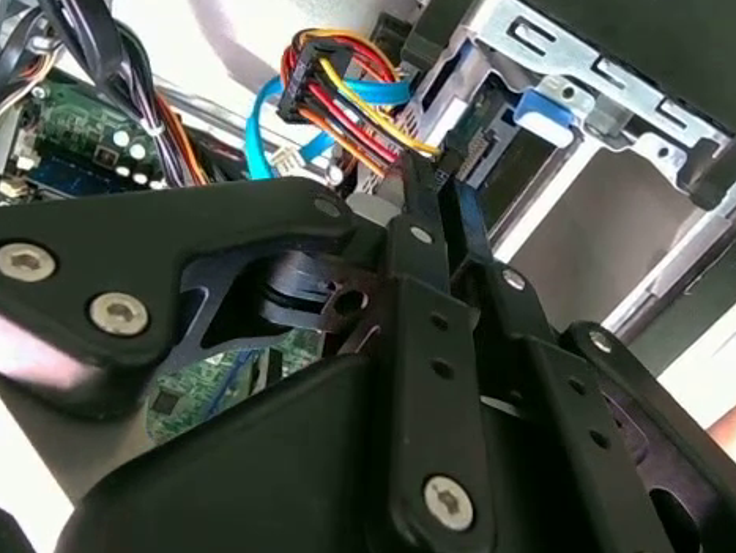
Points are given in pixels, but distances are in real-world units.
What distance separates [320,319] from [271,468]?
1.82 inches

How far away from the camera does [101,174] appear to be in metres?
0.325

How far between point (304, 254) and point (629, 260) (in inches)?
6.11

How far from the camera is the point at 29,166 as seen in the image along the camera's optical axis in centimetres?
30.4

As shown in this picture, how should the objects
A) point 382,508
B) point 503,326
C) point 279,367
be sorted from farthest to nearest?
point 279,367, point 503,326, point 382,508

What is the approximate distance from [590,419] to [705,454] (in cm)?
2.6

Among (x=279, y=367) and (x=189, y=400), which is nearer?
(x=279, y=367)

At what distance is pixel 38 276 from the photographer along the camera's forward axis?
7.0 centimetres

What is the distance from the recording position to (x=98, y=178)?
32.3cm

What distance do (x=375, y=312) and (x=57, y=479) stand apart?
1.99 inches

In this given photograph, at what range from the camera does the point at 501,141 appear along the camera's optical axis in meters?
0.179

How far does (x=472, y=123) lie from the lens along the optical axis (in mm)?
184

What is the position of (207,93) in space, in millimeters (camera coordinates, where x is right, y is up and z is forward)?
(-84, 96, 322)

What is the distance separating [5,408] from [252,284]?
0.047 meters

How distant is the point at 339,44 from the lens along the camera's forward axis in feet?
0.577

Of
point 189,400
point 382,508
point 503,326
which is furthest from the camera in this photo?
point 189,400

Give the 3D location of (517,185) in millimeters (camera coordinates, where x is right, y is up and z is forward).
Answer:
(46, 28, 188)

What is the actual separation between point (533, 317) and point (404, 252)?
0.089 feet

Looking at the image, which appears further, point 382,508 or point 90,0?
point 90,0

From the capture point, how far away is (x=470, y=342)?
0.092 metres

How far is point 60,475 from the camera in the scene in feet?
0.211

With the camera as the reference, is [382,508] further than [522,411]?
No

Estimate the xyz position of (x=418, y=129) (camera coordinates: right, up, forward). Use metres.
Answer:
(0.016, 0.048, 0.200)
